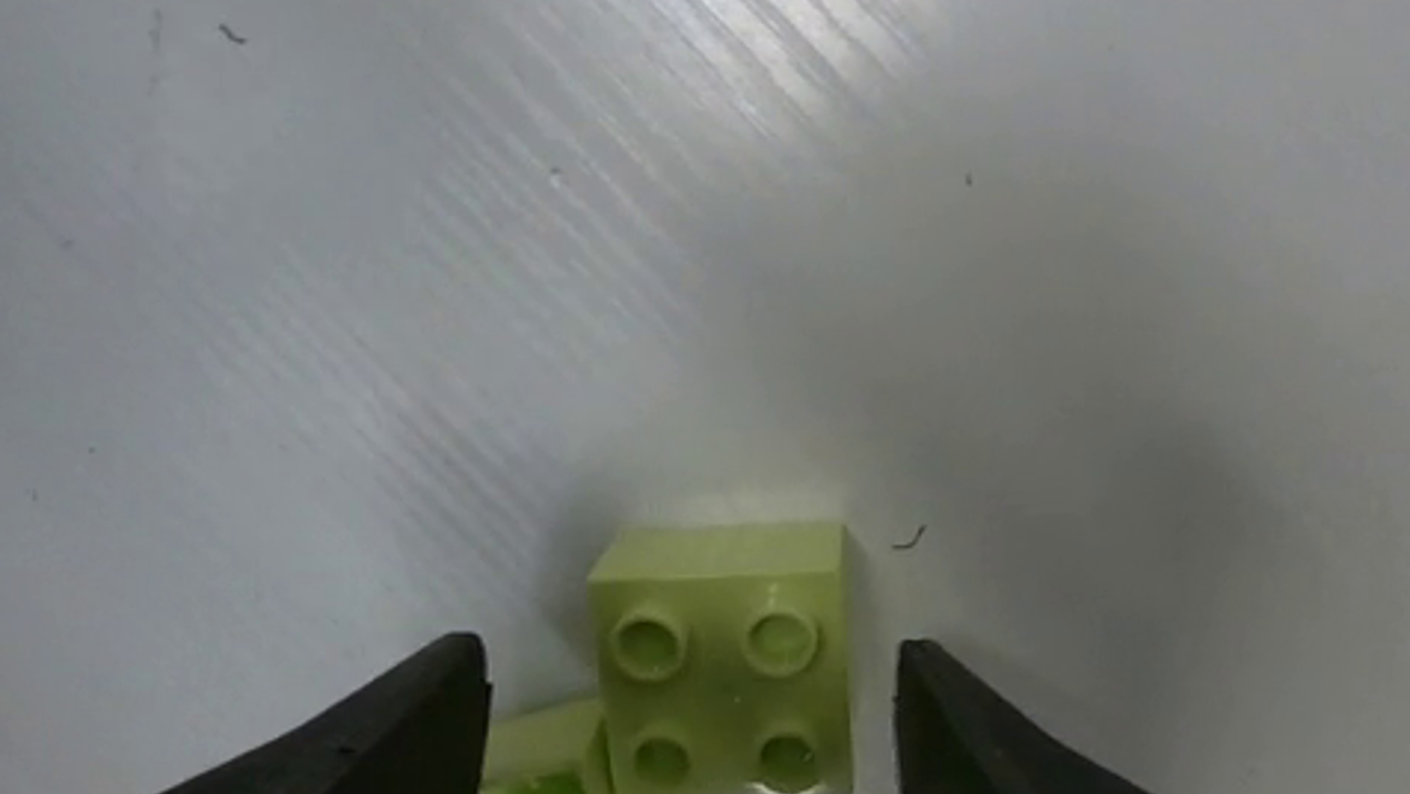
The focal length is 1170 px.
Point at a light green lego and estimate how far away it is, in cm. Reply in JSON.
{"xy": [721, 626], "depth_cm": 14.1}
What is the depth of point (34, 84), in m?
0.152
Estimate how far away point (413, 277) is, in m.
0.153
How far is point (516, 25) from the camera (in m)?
0.143
